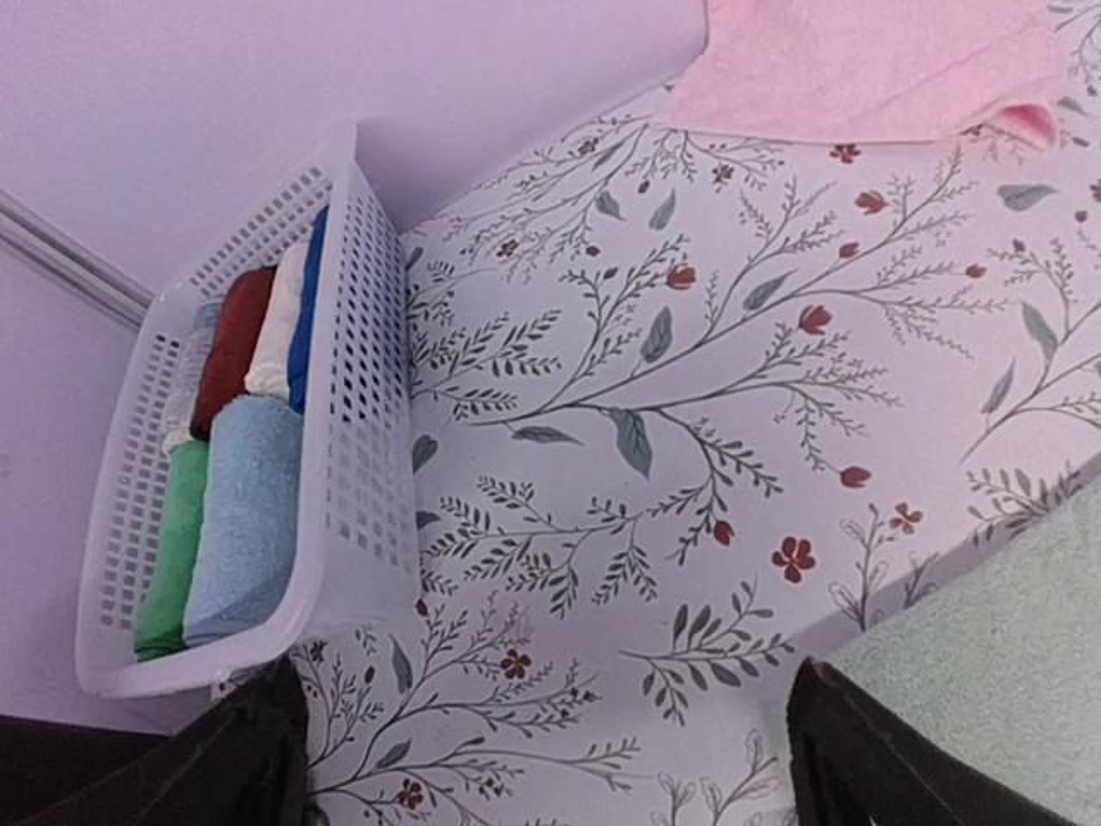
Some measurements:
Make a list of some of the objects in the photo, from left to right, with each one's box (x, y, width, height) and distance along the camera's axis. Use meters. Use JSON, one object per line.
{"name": "white plastic basket", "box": [76, 126, 344, 571], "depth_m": 0.225}
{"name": "green rolled cloth", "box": [134, 441, 74, 222], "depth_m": 0.275}
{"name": "light blue rolled cloth", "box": [160, 299, 62, 157], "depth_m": 0.370}
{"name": "blue rolled cloth", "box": [184, 396, 119, 251], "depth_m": 0.281}
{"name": "dark red rolled cloth", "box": [189, 268, 86, 174], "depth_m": 0.378}
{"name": "white rolled cloth", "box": [244, 244, 64, 157], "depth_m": 0.337}
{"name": "blue rolled cloth", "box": [287, 206, 42, 207], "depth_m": 0.336}
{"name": "pink cloth", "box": [654, 0, 411, 146], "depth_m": 0.293}

